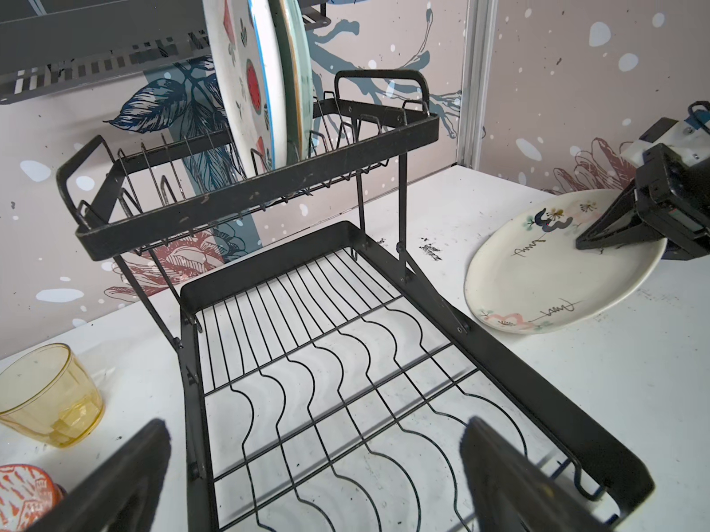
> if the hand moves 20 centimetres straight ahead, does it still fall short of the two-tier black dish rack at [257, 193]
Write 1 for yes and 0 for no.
0
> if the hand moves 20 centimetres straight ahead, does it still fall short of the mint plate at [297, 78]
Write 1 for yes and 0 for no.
0
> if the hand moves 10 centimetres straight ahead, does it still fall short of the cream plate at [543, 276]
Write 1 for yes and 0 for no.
1
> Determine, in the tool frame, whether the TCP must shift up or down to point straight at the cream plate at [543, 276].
Go down.
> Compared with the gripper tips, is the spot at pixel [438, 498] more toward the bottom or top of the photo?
The spot at pixel [438, 498] is closer to the bottom edge than the gripper tips.
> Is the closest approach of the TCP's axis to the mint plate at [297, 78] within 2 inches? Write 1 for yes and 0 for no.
0
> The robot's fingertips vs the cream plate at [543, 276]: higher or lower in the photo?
The robot's fingertips are lower in the photo.
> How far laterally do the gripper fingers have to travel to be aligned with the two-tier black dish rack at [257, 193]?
Around 3 centimetres left.
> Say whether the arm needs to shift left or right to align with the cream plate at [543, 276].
Right, as far as I can tell.
